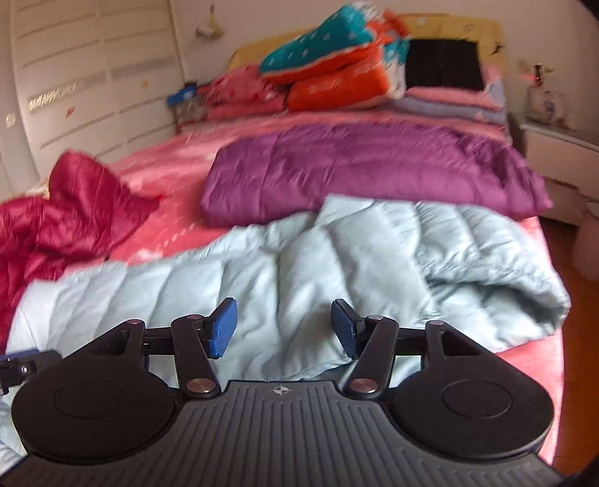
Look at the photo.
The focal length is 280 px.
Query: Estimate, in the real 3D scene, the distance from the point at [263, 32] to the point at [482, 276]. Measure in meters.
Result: That's roughly 2.183 m.
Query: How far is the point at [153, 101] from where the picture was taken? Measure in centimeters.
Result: It's about 217.8 cm away.
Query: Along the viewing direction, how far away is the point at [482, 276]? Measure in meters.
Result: Close to 0.162 m.
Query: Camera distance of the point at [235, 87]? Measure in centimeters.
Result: Roughly 144.4 cm.
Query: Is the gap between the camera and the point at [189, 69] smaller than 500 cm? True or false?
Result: True
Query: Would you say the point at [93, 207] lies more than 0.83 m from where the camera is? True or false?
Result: False
